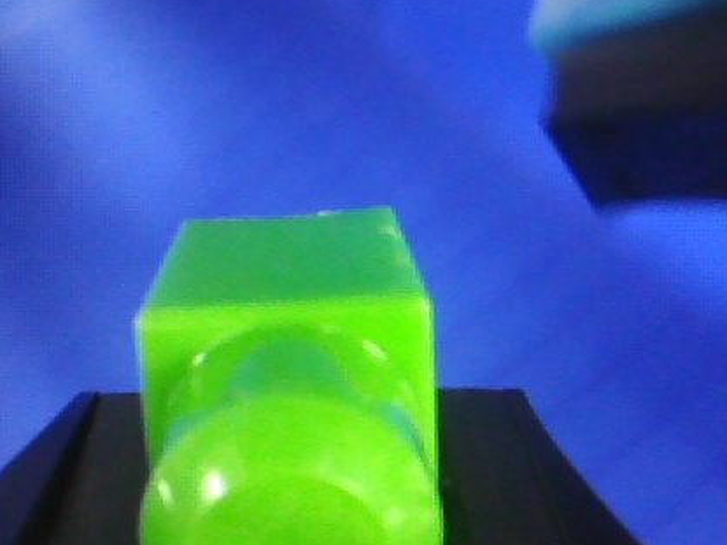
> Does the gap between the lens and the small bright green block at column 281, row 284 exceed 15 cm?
no
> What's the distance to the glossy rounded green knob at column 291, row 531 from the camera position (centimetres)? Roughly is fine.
roughly 8 cm
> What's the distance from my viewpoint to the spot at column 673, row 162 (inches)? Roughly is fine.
roughly 7 in
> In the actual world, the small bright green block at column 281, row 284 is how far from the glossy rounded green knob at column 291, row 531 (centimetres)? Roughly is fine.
roughly 3 cm
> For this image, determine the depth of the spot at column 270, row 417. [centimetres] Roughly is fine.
roughly 8 cm
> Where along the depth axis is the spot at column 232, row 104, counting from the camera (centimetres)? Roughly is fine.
roughly 36 cm
